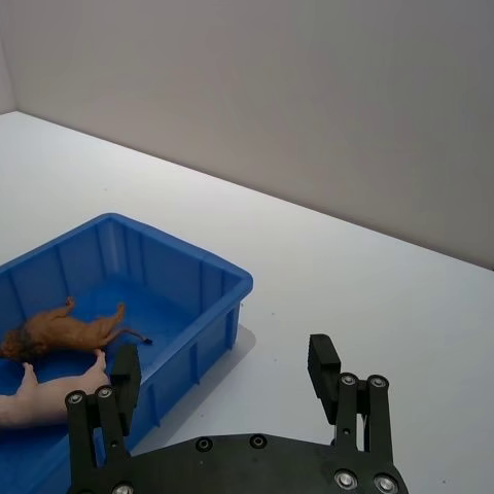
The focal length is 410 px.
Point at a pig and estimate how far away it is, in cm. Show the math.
Pixel: (36, 406)
Endpoints: (29, 364), (50, 424)
Size in the image = √((50 − 29)² + (424 − 364)²) = 64 px
Physical size ≈ 4.7 cm
Distance = focal length × physical size ÷ size in the image = 410 × 4.7 ÷ 64 = 30.1 cm
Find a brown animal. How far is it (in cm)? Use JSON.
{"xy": [53, 329], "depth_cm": 33.0}
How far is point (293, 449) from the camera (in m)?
0.11
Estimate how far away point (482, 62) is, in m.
0.39
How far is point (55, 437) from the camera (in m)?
0.29
